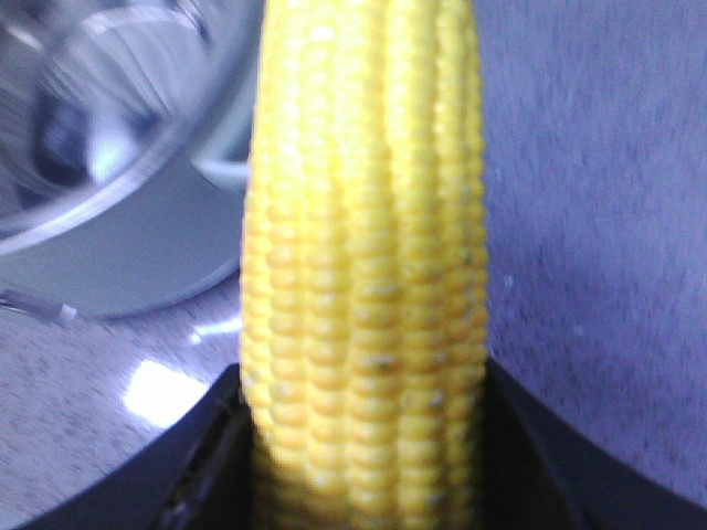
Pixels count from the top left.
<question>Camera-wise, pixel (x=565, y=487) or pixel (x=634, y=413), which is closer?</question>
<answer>Of pixel (x=565, y=487) and pixel (x=634, y=413), the camera is closer to pixel (x=565, y=487).</answer>
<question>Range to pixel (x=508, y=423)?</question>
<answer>The estimated depth of pixel (x=508, y=423) from the camera is 0.088 m.</answer>
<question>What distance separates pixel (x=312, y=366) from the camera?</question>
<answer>The camera is separated from pixel (x=312, y=366) by 0.087 m.</answer>
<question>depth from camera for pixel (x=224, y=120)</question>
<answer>The estimated depth of pixel (x=224, y=120) from the camera is 0.197 m.</answer>
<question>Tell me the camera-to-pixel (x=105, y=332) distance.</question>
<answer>In this image, the depth of pixel (x=105, y=332) is roughly 0.318 m.</answer>
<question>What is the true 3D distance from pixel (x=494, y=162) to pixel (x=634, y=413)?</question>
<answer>The direct distance between pixel (x=494, y=162) and pixel (x=634, y=413) works out to 0.152 m.</answer>
